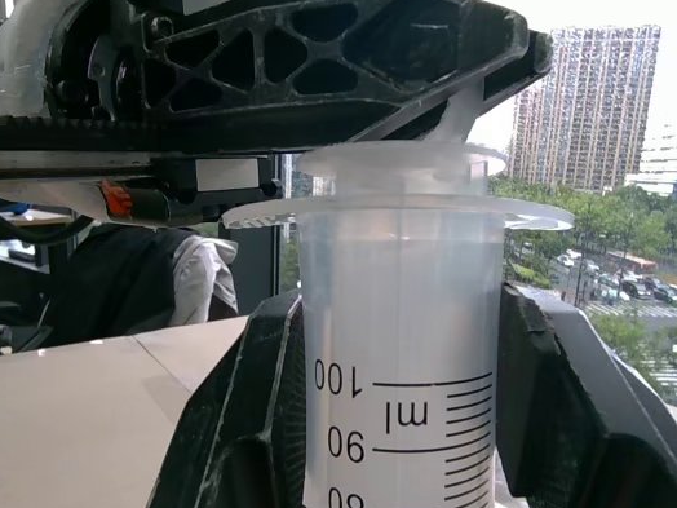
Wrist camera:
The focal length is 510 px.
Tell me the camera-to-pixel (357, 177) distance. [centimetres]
7.6 cm
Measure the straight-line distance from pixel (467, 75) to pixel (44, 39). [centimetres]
9.1 cm
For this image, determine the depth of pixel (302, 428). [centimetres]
8.0 cm
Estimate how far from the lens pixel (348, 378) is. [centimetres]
7.9 cm
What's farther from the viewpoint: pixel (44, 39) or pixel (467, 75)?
Pixel (44, 39)
